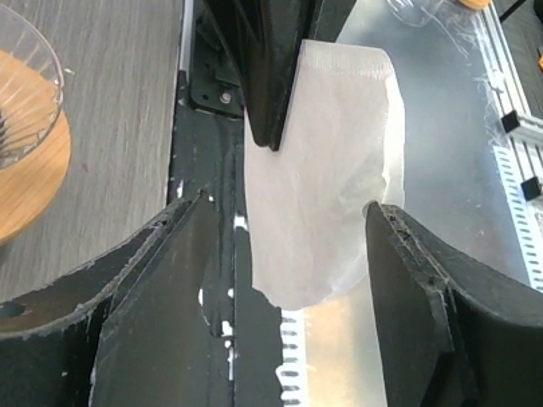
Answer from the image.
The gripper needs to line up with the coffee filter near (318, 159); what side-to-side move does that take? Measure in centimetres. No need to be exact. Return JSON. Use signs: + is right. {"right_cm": 1}
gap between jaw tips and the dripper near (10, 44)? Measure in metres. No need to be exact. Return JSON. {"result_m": 0.18}
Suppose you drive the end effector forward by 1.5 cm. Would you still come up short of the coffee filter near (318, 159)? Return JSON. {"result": true}
